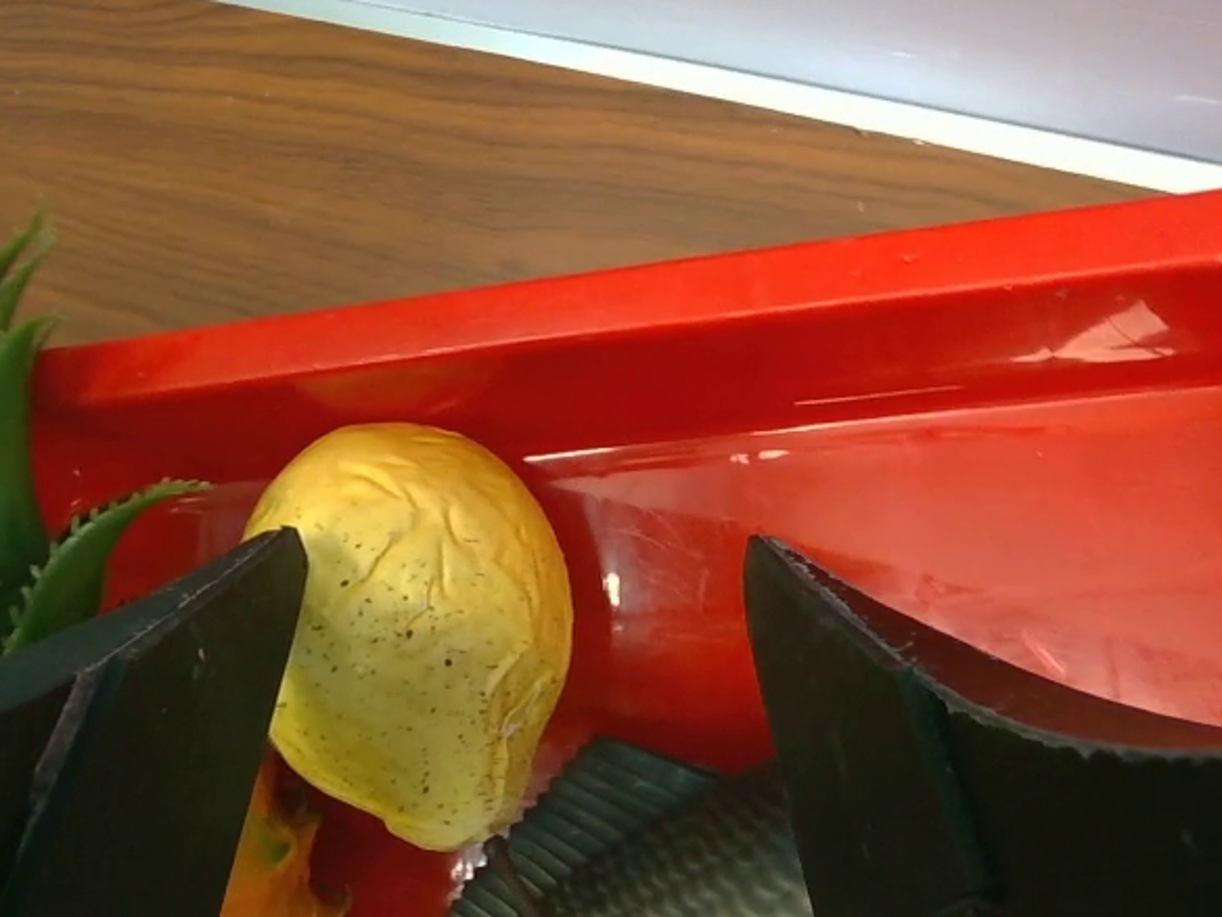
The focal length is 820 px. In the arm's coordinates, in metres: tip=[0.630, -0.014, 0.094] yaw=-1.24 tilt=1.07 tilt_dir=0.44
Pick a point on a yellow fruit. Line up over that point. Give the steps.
Yellow fruit: at (430, 660)
Spot straight below the gripper: (536, 560)
Error right in the picture ≈ -0.017 m
Error up in the picture ≈ -0.019 m
Picture right, in the arm's axes = (cos(yaw), sin(yaw)) = (cos(-1.24), sin(-1.24)) = (0.325, -0.946)
Picture up, in the arm's axes = (-sin(yaw), cos(yaw)) = (0.946, 0.325)
Move = error right × picture right + error up × picture up = -0.017 × (0.325, -0.946) + (-0.019) × (0.946, 0.325) = (-0.023, 0.010) m
Goal = tip + move = (0.630, -0.014) + (-0.023, 0.010) = (0.607, -0.004) m
Length of the move = √((-0.023)² + 0.010²) = 0.025 m
Already lined up (within 0.02 m)? 0.025 ≥ 0.02, so no
